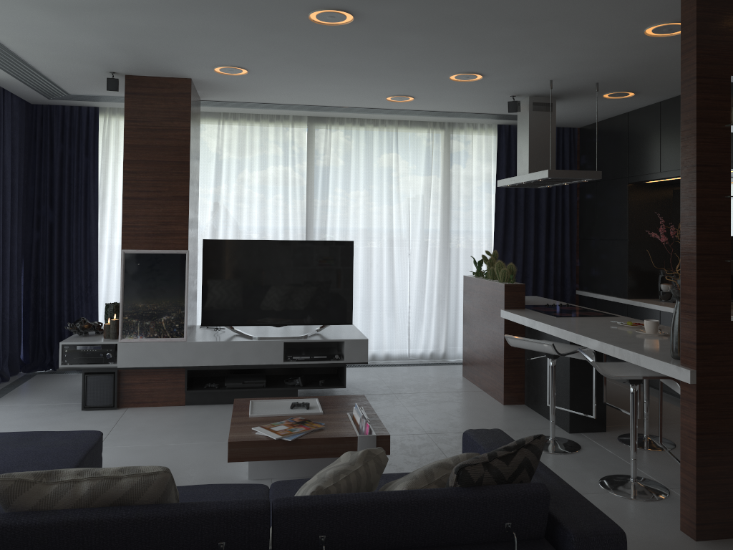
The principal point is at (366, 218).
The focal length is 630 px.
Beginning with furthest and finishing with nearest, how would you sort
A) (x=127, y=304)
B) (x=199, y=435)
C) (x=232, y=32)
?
1. (x=127, y=304)
2. (x=199, y=435)
3. (x=232, y=32)

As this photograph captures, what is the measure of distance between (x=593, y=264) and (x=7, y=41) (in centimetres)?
559

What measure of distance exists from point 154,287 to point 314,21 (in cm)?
248

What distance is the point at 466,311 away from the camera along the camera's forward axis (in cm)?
598

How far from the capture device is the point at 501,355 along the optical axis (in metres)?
5.10

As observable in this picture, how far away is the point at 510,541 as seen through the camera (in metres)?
1.88

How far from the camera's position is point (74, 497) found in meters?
1.70

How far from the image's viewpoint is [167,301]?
16.0ft

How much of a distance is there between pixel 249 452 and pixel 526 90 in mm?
3618

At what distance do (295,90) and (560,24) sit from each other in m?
2.45

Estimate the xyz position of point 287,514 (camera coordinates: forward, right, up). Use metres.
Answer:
(1.74, -0.22, -0.81)

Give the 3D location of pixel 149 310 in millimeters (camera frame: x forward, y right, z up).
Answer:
(4842, -1664, -703)

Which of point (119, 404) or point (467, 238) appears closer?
point (119, 404)

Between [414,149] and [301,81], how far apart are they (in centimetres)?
205

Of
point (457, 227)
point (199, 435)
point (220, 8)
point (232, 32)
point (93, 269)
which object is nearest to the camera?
point (220, 8)

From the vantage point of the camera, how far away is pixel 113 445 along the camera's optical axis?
3985 millimetres

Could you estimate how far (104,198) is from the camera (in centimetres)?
622

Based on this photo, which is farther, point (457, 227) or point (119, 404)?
point (457, 227)

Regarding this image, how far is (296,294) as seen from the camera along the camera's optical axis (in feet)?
17.1

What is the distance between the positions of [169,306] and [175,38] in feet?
6.74

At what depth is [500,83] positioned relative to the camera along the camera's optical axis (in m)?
5.00

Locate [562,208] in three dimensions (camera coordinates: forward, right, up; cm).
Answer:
(704, 218, 11)

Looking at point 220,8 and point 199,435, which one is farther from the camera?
point 199,435
